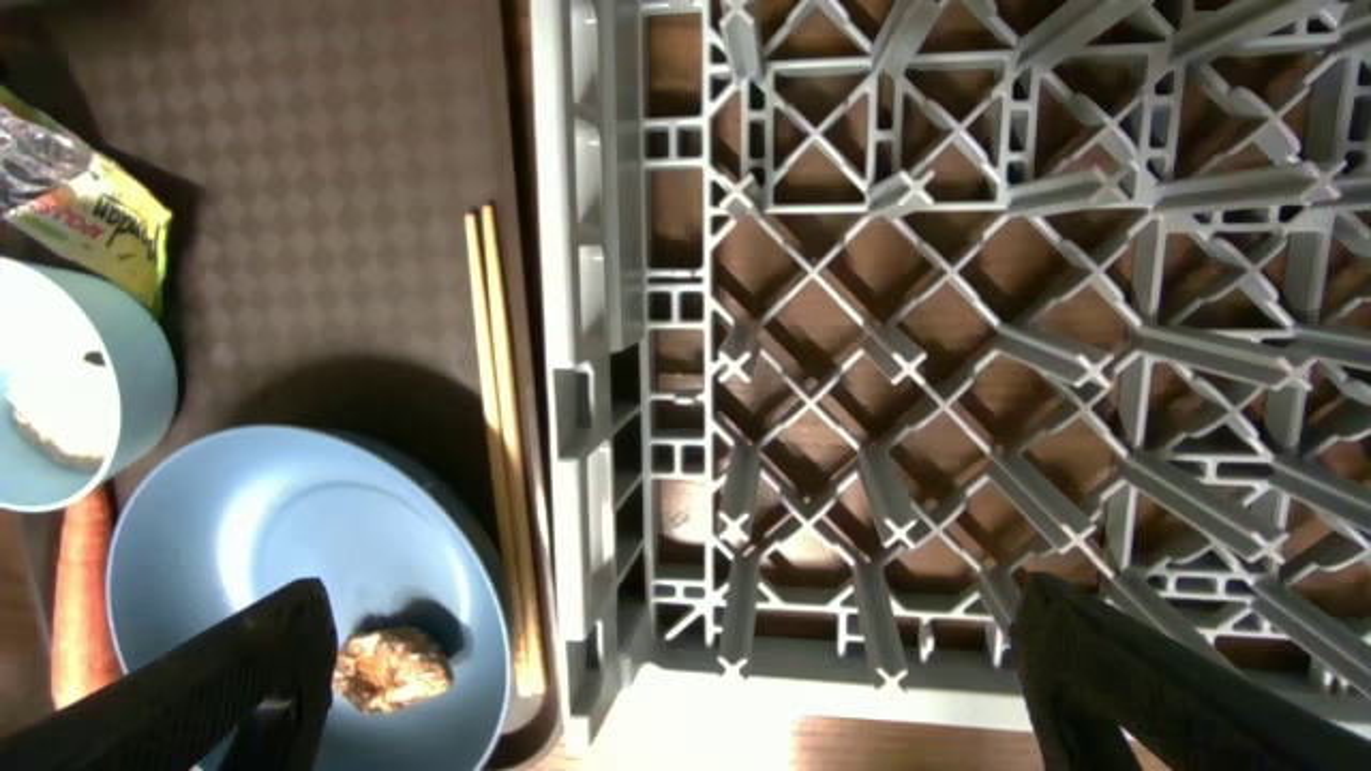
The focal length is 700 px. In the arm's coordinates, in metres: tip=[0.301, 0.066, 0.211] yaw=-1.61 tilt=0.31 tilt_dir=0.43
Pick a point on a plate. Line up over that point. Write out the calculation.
Plate: at (279, 504)
Going straight down, the gripper lands at: (751, 385)
Gap right in the picture ≈ -0.239 m
Gap up in the picture ≈ -0.067 m
Picture right, in the arm's axes = (cos(yaw), sin(yaw)) = (cos(-1.61), sin(-1.61)) = (-0.039, -0.999)
Picture up, in the arm's axes = (-sin(yaw), cos(yaw)) = (0.999, -0.039)
Move = gap right * picture right + gap up * picture up = -0.239 * (-0.039, -0.999) + (-0.067) * (0.999, -0.039) = (-0.058, 0.241) m
Target = tip + move = (0.301, 0.066) + (-0.058, 0.241) = (0.243, 0.307) m
Length of the move = sqrt((-0.058)^2 + 0.241^2) = 0.248 m
Lined up to begin with (within 0.02 m)? 0.248 >= 0.02, so no
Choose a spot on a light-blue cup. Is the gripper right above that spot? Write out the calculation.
Light-blue cup: at (54, 298)
Going straight down, the gripper lands at: (751, 385)
Gap right in the picture ≈ -0.337 m
Gap up in the picture ≈ 0.037 m
Picture right, in the arm's axes = (cos(yaw), sin(yaw)) = (cos(-1.61), sin(-1.61)) = (-0.039, -0.999)
Picture up, in the arm's axes = (-sin(yaw), cos(yaw)) = (0.999, -0.039)
Move = gap right * picture right + gap up * picture up = -0.337 * (-0.039, -0.999) + 0.037 * (0.999, -0.039) = (0.050, 0.335) m
Target = tip + move = (0.301, 0.066) + (0.050, 0.335) = (0.351, 0.401) m
Length of the move = sqrt(0.050^2 + 0.335^2) = 0.339 m
Lined up (within 0.02 m)? 0.339 >= 0.02, so no
